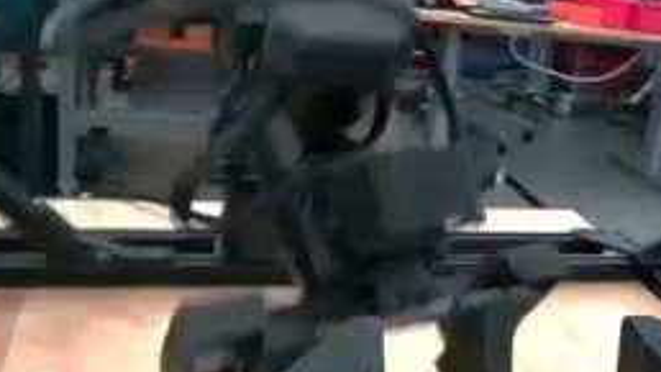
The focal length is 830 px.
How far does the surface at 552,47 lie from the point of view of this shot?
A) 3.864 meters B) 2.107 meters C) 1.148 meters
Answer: A
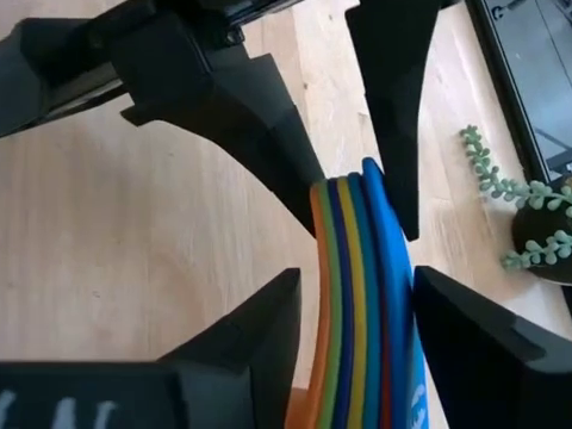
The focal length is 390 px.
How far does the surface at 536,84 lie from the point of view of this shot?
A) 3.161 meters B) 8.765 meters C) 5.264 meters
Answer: A
